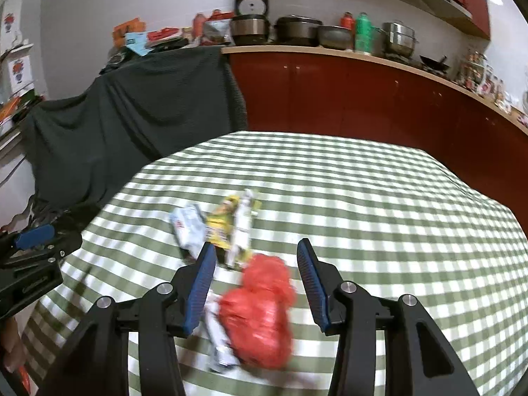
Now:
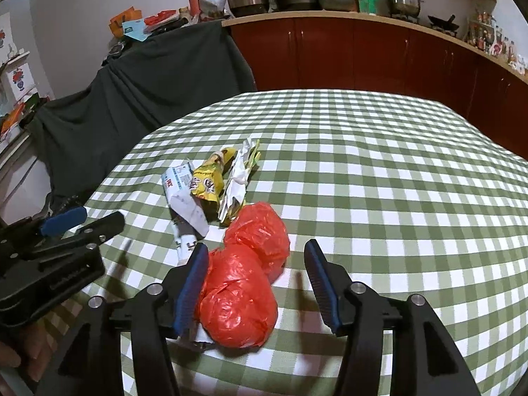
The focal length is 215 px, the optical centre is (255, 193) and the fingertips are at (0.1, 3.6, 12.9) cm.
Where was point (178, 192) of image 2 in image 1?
[190, 235]
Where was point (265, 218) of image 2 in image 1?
[269, 265]
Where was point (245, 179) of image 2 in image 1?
[248, 228]
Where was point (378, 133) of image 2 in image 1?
[364, 187]
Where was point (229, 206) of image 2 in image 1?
[235, 252]
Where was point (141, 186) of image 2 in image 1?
[147, 221]
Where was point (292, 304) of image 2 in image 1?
[295, 335]
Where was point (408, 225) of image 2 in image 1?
[385, 272]
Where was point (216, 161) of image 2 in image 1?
[226, 211]
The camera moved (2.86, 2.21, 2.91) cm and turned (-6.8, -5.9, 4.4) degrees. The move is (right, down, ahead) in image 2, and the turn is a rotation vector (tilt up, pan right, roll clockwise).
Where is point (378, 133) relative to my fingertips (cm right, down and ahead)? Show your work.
Match in image 1: (364, 187)
Lens distortion: too large to triangulate
Depth by eye ≈ 23.6 cm
Right of the camera ≈ 15.7 cm
Down from the camera ≈ -7.8 cm
Offset = (right, down, depth) - fingertips = (15.7, -7.8, 23.6) - (0.1, 3.6, 12.9) = (15.6, -11.4, 10.7) cm
Between the fingers? no
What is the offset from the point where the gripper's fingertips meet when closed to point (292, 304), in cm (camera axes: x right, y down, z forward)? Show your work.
Match in image 1: (295, 335)
Lens distortion: too large to triangulate
Depth by eye ≈ 12.2 cm
Right of the camera ≈ 2.3 cm
Down from the camera ≈ 7.0 cm
Offset = (right, down, depth) - fingertips = (2.3, 7.0, 12.2) - (0.1, 3.6, 12.9) = (2.2, 3.4, -0.7) cm
Between the fingers? no
